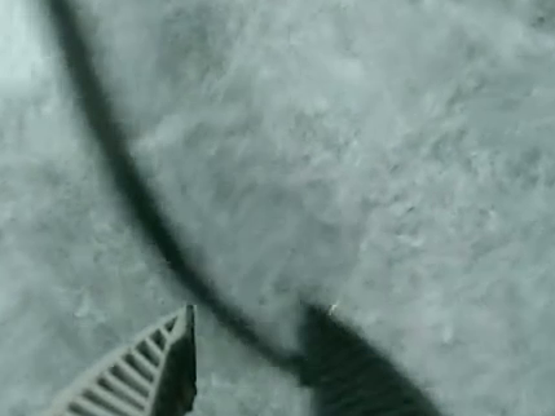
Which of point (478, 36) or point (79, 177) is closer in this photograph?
point (79, 177)

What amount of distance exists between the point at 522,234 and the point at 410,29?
2.51 inches

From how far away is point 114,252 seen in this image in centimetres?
13.8

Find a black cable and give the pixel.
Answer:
(118, 171)

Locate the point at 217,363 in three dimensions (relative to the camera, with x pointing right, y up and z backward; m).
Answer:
(-0.014, -0.038, -0.140)

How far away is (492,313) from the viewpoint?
0.519 feet

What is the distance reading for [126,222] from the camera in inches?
5.48

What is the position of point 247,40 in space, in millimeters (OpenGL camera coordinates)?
(-8, 43, -151)

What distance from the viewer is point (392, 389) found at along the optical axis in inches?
3.83

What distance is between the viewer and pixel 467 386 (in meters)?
0.154

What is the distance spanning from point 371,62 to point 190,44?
48 mm

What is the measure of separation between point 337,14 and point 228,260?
0.234 feet

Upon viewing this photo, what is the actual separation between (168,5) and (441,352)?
0.113 meters

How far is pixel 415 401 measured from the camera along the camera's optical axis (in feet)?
0.309

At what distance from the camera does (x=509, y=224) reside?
16.2 cm

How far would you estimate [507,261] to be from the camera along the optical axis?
0.161 meters

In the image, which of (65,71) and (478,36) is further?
(478,36)
